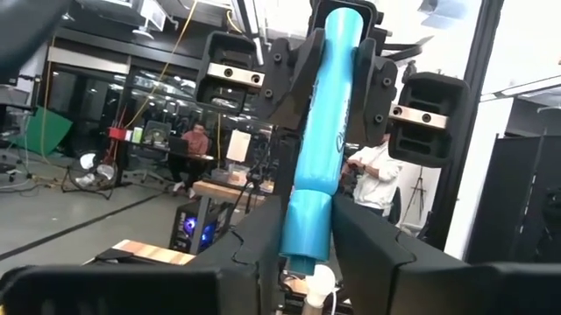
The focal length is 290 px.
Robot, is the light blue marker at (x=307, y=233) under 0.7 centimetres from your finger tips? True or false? False
